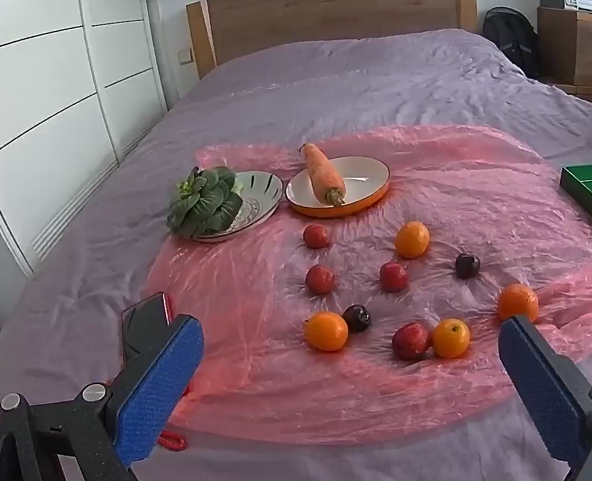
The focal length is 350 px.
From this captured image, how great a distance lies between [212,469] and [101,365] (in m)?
0.204

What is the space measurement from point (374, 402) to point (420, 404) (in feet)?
0.124

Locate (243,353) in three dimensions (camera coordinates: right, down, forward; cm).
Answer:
(-5.4, 11.2, 33.4)

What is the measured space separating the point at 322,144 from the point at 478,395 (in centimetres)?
52.3

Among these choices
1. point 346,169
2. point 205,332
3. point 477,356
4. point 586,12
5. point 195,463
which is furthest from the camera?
point 586,12

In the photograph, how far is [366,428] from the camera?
0.245 metres

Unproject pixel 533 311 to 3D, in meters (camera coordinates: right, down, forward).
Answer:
(0.225, 0.074, 0.274)

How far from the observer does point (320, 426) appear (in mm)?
255

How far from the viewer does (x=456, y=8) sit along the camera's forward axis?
138.6cm

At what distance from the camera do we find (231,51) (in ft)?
5.369

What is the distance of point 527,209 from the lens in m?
0.394

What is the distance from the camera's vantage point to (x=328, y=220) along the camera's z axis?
50.3 centimetres

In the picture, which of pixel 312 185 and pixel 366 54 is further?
pixel 366 54

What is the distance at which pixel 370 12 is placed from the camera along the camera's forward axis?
146.5 centimetres

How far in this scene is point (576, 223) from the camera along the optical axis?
0.358 metres

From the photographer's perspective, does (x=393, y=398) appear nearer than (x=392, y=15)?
Yes

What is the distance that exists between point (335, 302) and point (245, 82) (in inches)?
47.71

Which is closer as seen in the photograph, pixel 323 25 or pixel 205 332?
pixel 205 332

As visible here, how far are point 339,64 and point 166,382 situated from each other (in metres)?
1.401

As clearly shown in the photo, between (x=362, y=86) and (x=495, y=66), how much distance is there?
62.5 cm

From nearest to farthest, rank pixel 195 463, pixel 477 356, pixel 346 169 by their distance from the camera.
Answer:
1. pixel 195 463
2. pixel 477 356
3. pixel 346 169

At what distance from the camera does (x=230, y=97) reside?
123.0cm

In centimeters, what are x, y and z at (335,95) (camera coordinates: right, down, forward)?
(11.1, -44.2, 99.4)
